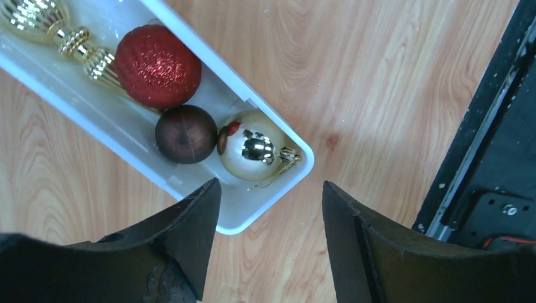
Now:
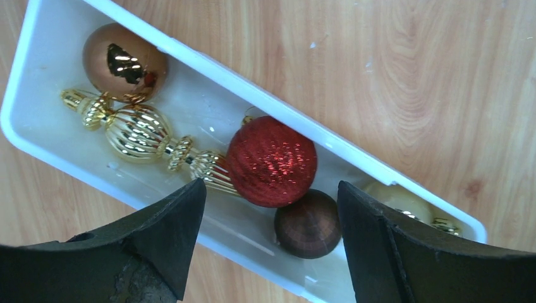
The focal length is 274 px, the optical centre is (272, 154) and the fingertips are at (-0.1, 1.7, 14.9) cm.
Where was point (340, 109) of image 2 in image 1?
[237, 44]
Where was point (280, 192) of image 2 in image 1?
[159, 96]
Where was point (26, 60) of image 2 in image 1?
out of view
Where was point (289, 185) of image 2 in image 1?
[167, 89]
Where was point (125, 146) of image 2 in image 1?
[13, 15]
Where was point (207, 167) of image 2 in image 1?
[100, 62]
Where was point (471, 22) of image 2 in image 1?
out of view
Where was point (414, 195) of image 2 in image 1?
[273, 123]
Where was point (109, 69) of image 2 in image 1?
out of view
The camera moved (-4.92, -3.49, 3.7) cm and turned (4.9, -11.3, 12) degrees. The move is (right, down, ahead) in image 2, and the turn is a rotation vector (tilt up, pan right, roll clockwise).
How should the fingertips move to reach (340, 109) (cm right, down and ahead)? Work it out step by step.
Same point in image 1: (237, 44)
Lens distortion: small
Corrected for the turn = (237, 44) rotated by (-4.9, 11.3, -12) degrees = (272, 75)
Parallax in x = 272 - 340 = -68 px
Pixels from centre = 272 - 272 = 0 px
Depth = (focal length * move right - pixels from centre * move ahead) / parallax = (274 * (-4.92) - 0 * 3.7) / (-68) = (-1348.08 - 0) / (-68) = -1348.08 / (-68) = 19.8 cm
Right of the camera = (x - centre x) * depth / focal length = (340 - 272) * 19.8 / 274 = 4.9 cm
Down from the camera = (y - centre y) * depth / focal length = (109 - 154) * 19.8 / 274 = -3.3 cm
From the fingertips = (right, down, depth) - fingertips = (4.9, -3.3, 19.8) - (-0.1, 1.7, 14.9) = (5.0, -5.0, 4.9) cm
Is that point where the fingertips would close? no
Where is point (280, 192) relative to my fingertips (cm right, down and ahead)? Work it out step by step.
Same point in image 1: (159, 96)
Lens distortion: small
Corrected for the turn = (159, 96) rotated by (-4.9, 11.3, -12) degrees = (212, 140)
Parallax in x = 212 - 280 = -68 px
Pixels from centre = 212 - 272 = -60 px
Depth = (focal length * move right - pixels from centre * move ahead) / parallax = (274 * (-4.92) - (-60) * 3.7) / (-68) = (-1348.08 - (-222)) / (-68) = -1126.08 / (-68) = 16.6 cm
Right of the camera = (x - centre x) * depth / focal length = (280 - 272) * 16.6 / 274 = 0.5 cm
Down from the camera = (y - centre y) * depth / focal length = (192 - 154) * 16.6 / 274 = 2.3 cm
From the fingertips = (right, down, depth) - fingertips = (0.5, 2.3, 16.6) - (-0.1, 1.7, 14.9) = (0.6, 0.6, 1.7) cm
Is that point where the fingertips would close? maybe
